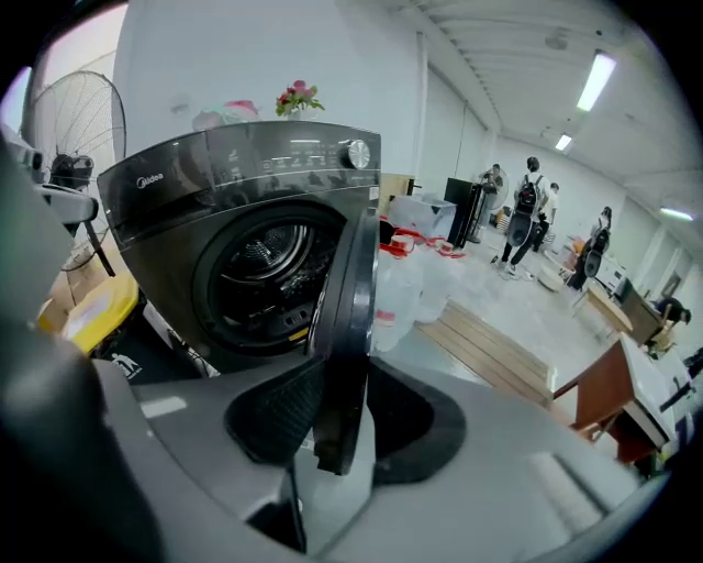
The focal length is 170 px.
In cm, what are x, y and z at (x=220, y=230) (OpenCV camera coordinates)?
(-21.7, -7.8, 22.9)

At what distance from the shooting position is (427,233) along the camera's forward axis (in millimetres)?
1277

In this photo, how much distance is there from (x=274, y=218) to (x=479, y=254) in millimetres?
2819

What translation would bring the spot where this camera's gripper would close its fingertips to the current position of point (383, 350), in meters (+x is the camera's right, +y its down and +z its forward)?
(0.167, 0.296, 0.638)

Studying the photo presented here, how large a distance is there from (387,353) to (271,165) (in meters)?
0.83

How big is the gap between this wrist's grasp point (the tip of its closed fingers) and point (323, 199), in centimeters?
31.4

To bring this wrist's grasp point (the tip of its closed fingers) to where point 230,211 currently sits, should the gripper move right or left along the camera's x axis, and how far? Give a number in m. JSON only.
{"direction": "left", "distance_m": 0.190}

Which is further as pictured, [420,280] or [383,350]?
[383,350]

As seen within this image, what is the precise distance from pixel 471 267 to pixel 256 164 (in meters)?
2.31

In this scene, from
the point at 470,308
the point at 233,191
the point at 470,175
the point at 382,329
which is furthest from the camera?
the point at 470,175

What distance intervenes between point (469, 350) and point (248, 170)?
4.196 ft

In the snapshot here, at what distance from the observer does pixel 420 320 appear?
94.8 cm

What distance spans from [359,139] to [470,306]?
4.973ft

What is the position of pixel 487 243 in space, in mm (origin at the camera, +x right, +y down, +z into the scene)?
(2553, -626, 2545)

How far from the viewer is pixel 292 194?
0.28 m

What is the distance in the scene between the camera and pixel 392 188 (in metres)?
1.44

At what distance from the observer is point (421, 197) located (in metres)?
1.55

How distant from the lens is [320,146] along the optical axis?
26.5 centimetres

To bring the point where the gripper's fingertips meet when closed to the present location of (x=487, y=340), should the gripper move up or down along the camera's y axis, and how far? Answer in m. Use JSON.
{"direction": "down", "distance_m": 0.391}

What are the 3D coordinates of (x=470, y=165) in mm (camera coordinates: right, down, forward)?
(2521, -2337, 2622)

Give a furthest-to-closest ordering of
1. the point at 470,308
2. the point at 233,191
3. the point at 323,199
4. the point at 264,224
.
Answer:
the point at 470,308, the point at 323,199, the point at 264,224, the point at 233,191

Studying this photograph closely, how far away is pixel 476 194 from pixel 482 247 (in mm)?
1039

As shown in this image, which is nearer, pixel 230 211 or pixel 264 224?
pixel 230 211

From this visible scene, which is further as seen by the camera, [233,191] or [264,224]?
[264,224]

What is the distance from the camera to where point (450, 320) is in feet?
3.47

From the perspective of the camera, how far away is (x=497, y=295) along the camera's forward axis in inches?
55.14

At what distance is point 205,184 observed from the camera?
18.4 cm
